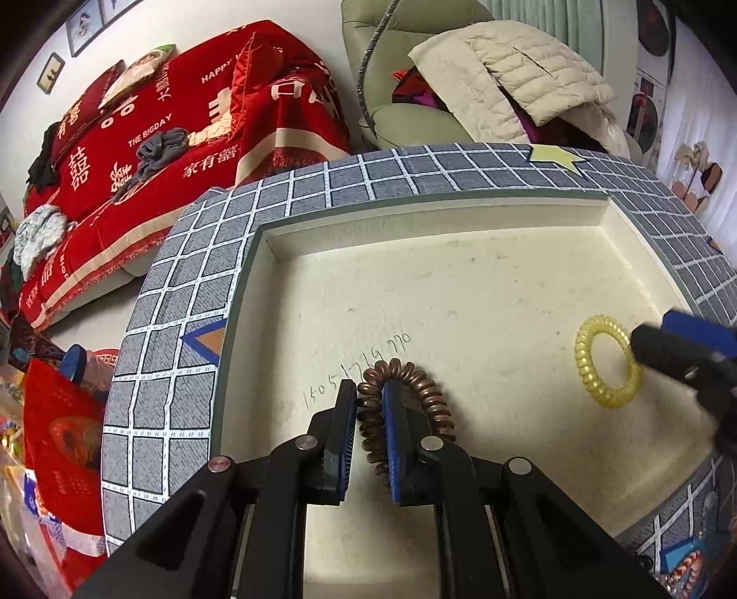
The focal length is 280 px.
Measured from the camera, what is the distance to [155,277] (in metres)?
0.217

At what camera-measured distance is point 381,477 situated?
0.111 m

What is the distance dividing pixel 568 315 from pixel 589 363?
0.122 feet

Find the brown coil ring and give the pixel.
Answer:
[436, 402]

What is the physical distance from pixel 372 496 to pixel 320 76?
1.365 metres

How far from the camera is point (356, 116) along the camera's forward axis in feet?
3.910

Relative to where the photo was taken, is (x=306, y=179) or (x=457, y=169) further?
(x=306, y=179)

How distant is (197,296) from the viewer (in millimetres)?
198

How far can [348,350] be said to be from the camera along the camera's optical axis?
0.496 feet

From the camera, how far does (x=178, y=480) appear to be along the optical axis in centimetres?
11.5

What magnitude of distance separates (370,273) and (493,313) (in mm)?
81

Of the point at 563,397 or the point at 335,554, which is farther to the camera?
the point at 563,397

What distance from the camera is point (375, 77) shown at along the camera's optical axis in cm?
72.3

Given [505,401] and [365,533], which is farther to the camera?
[505,401]

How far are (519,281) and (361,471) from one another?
144 mm

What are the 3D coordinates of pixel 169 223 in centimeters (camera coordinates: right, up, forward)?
(-69.2, 31.5, 75.3)

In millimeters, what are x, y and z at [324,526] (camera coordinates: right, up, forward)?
(-21, -95, 100)

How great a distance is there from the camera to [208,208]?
28.0cm
